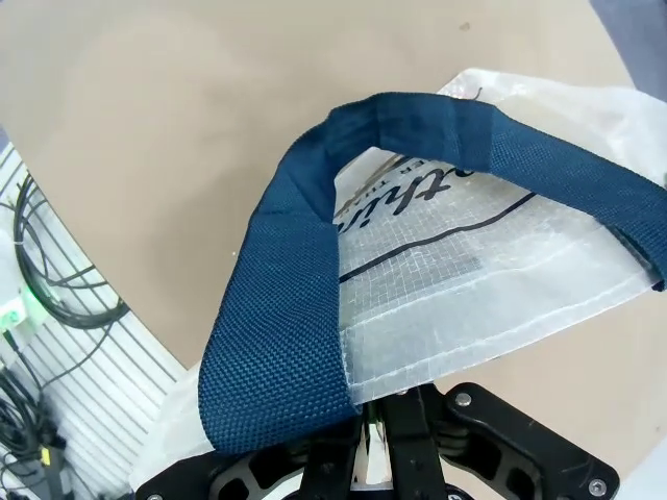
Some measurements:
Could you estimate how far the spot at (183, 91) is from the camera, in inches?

11 in

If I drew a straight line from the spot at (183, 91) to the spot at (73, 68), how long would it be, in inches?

5 in

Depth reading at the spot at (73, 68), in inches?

10 in

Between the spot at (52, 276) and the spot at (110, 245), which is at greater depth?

the spot at (52, 276)

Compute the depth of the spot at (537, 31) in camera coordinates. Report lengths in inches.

12 in

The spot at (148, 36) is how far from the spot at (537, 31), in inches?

15 in

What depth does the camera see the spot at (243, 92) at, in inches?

12 in

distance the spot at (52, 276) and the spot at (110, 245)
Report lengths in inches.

10 in

